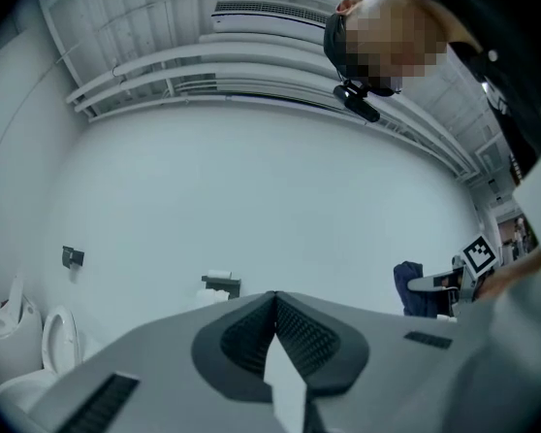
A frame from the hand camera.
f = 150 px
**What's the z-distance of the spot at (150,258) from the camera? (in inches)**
That's 25.0 inches.

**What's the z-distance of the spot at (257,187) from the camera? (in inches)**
That's 33.4 inches.

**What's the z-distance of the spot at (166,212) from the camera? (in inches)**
That's 28.7 inches.

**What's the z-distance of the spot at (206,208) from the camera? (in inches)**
That's 30.3 inches.

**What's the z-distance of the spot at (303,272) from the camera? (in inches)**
That's 28.1 inches.

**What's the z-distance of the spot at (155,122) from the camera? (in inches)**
That's 38.1 inches.

